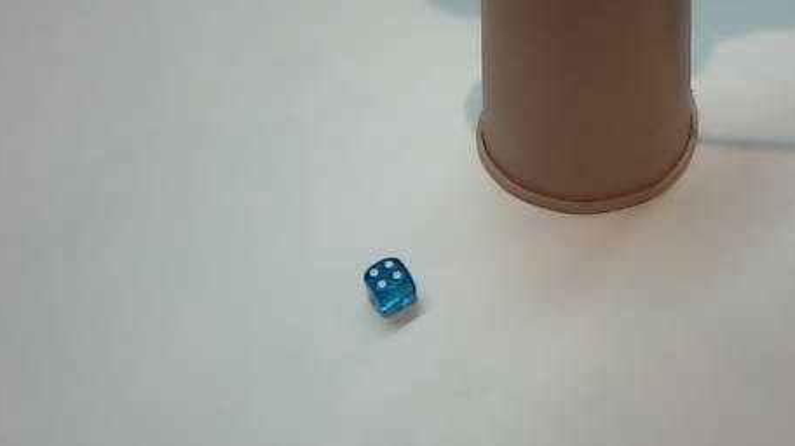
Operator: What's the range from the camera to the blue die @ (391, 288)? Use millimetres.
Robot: roughly 218 millimetres
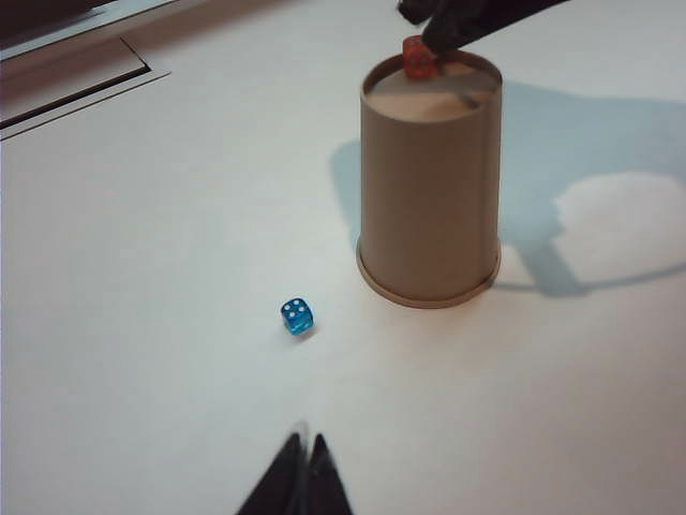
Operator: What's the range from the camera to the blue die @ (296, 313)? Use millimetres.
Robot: roughly 218 millimetres
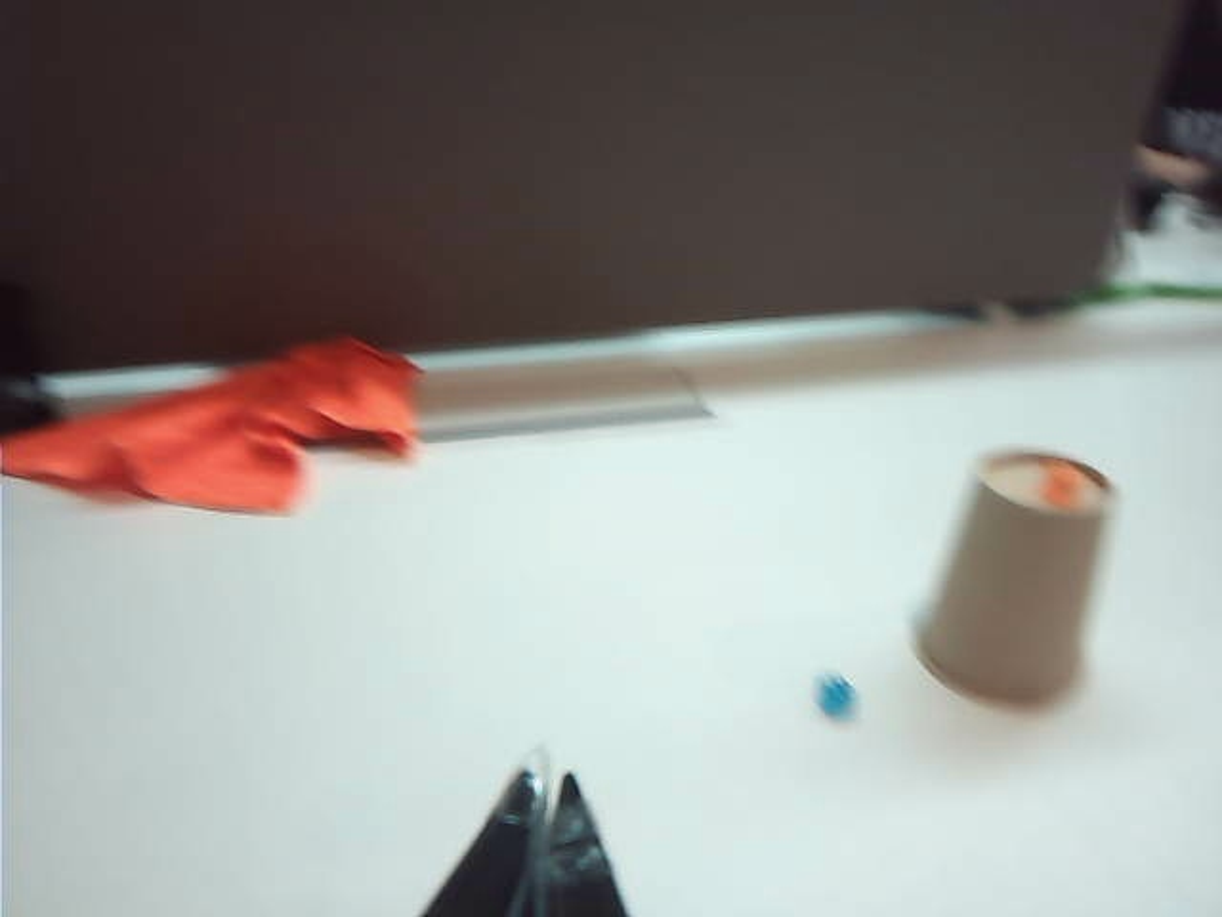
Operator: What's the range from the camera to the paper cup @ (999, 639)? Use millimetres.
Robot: roughly 354 millimetres
